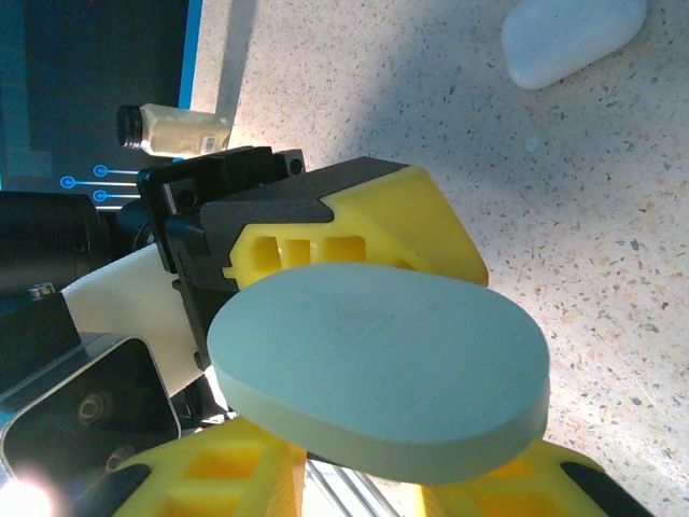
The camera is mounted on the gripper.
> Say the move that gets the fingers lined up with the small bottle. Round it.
0.18 m left and 0.00 m up to line up with the small bottle.
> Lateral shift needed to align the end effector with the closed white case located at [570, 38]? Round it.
My estimate is 0.10 m right.
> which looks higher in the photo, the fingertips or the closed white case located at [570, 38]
In the photo, the closed white case located at [570, 38] appears higher than the fingertips.
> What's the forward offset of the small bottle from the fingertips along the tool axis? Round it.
The small bottle is 0.38 m ahead.
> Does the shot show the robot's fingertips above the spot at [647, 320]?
No.
